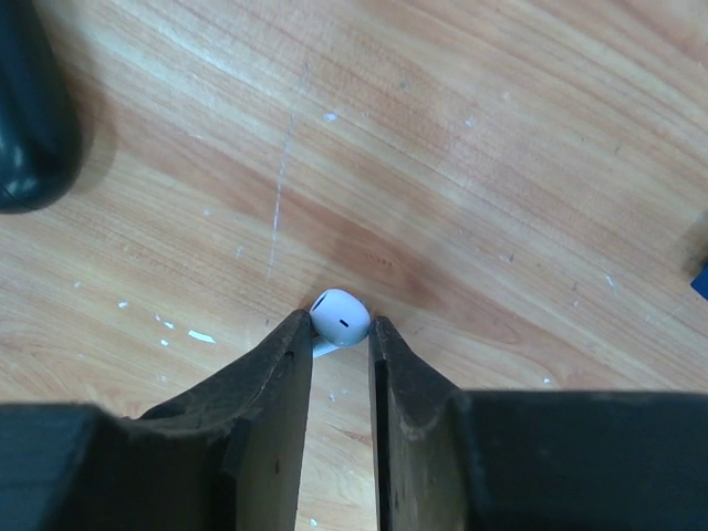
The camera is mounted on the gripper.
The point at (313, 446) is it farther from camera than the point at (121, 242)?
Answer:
Yes.
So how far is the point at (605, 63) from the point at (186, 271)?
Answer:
~5.0 in
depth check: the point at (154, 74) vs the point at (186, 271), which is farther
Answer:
It's the point at (186, 271).
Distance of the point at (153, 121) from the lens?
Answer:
Depth: 4.9 in.
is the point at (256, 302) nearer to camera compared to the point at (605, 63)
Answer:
No.
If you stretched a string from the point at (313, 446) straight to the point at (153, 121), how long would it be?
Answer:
I get 4.9 in.
